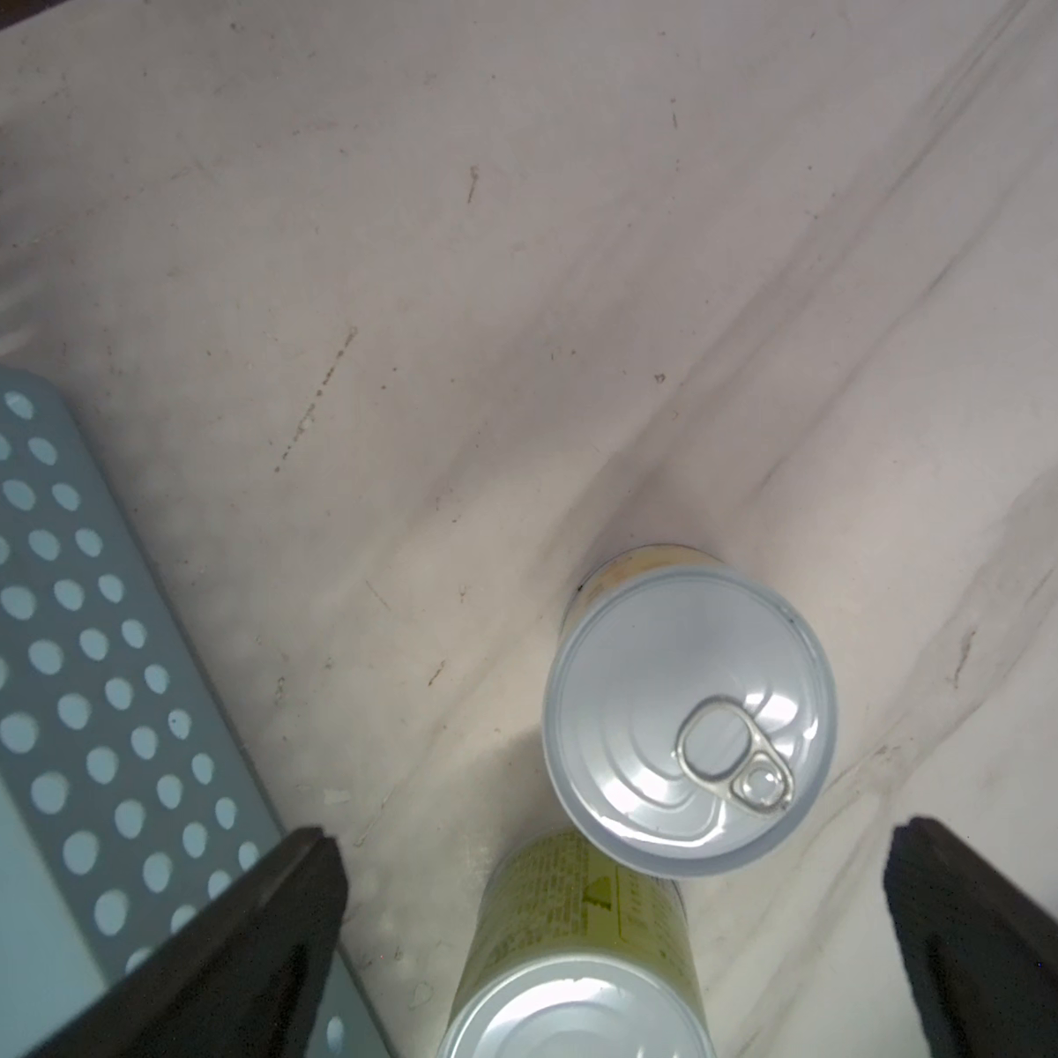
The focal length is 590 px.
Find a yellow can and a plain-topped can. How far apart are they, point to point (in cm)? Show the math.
Yellow can: pixel (581, 972), depth ≈ 15.2 cm
Plain-topped can: pixel (693, 696), depth ≈ 15.3 cm
Gap in the image plane ≈ 7.2 cm
Depth gap = 15.3 - 15.2 = 0.1 cm
Total distance = sqrt(gap in the image plane^2 + depth gap^2) = sqrt(7.2^2 + 0.1^2) = 7.2 cm
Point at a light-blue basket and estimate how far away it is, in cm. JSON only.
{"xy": [23, 806], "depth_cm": 12.8}
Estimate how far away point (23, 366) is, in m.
0.203
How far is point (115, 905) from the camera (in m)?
0.138
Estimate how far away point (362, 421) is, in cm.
20.8
